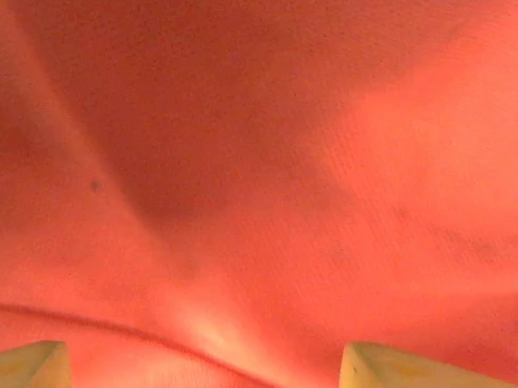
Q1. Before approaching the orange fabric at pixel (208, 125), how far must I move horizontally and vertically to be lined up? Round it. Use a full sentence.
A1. To point right at the orange fabric, I need to shift 0cm to the right and 2cm up.

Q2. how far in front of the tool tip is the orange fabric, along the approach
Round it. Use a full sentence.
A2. Looking down the gripper's axis, the fingertips are behind the orange fabric by 5cm.

